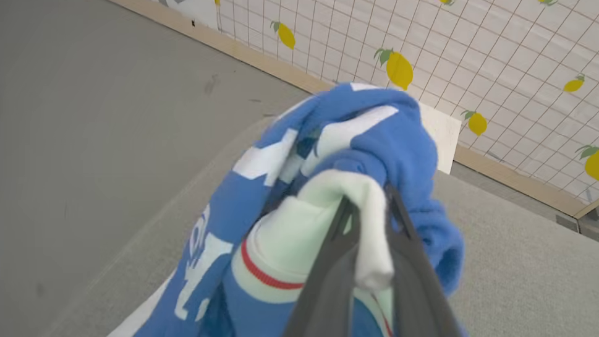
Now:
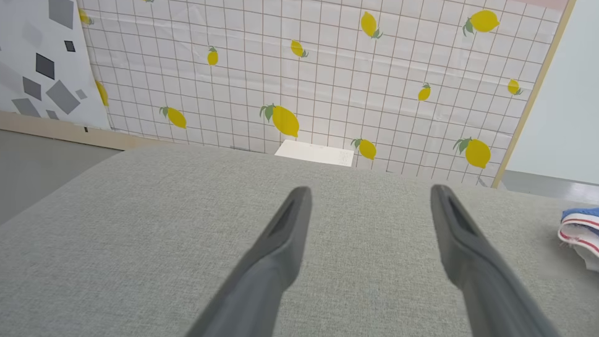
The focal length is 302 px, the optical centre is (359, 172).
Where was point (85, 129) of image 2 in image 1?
[192, 23]
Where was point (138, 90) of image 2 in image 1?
out of view
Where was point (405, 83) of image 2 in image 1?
[557, 67]
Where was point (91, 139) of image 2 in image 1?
[196, 34]
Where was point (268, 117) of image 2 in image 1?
[382, 61]
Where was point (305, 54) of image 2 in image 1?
[451, 1]
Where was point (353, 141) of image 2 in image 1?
[465, 112]
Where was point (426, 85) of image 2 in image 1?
[581, 76]
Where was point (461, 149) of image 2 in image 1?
[584, 155]
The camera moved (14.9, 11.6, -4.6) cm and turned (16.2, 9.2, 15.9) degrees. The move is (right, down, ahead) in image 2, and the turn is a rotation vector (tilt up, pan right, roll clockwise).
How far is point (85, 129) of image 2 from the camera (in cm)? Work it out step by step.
Match in image 1: (192, 23)
Lens distortion: too large to triangulate
Depth ~ 96.6 cm
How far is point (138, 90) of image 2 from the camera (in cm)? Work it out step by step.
Match in image 1: out of view, so can't triangulate
Depth ~ 88.5 cm
